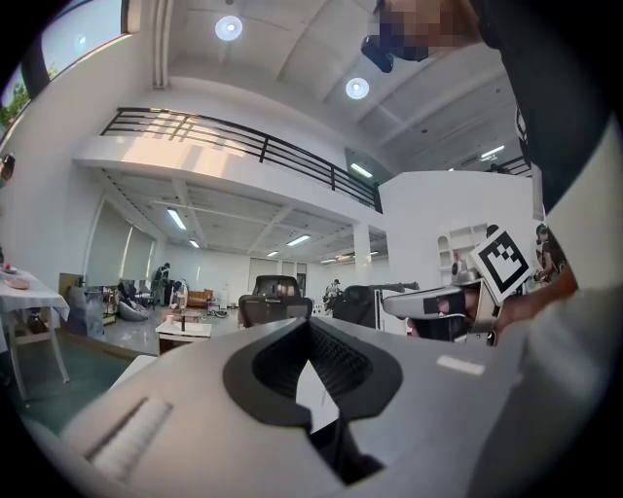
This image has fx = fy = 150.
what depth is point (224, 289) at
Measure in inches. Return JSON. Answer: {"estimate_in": 200.3}
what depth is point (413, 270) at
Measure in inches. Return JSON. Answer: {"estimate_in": 102.1}
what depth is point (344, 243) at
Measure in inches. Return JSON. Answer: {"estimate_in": 189.5}
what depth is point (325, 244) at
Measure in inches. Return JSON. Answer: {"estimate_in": 190.5}
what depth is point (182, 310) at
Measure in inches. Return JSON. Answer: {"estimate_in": 117.1}
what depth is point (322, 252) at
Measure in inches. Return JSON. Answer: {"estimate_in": 204.5}
